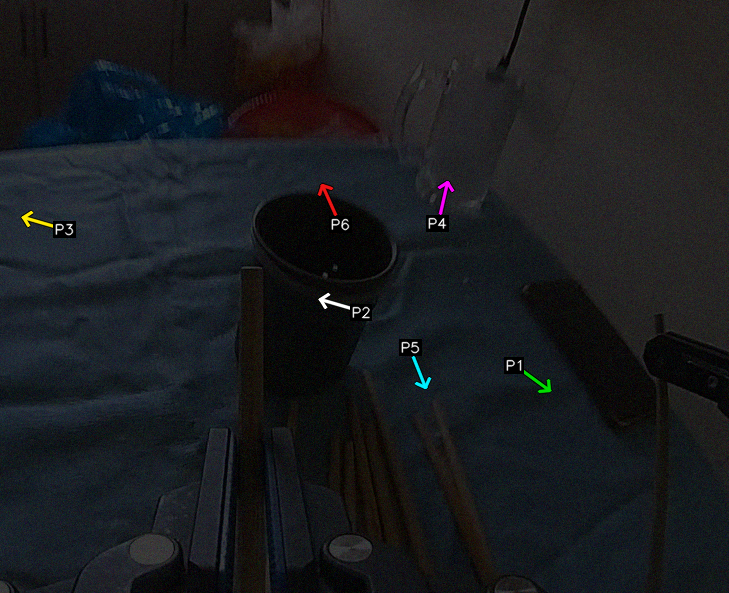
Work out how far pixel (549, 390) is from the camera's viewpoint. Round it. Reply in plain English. Approximately 0.40 m.
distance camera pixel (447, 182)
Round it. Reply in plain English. 0.56 m or so.
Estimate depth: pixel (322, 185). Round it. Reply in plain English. The camera is 0.53 m from pixel (322, 185).
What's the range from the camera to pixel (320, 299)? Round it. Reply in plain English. Approximately 0.27 m.
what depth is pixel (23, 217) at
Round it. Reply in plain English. 0.38 m or so.
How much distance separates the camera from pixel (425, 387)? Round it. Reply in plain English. That's 0.37 m.
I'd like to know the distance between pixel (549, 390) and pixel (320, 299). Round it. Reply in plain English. They're about 0.23 m apart.
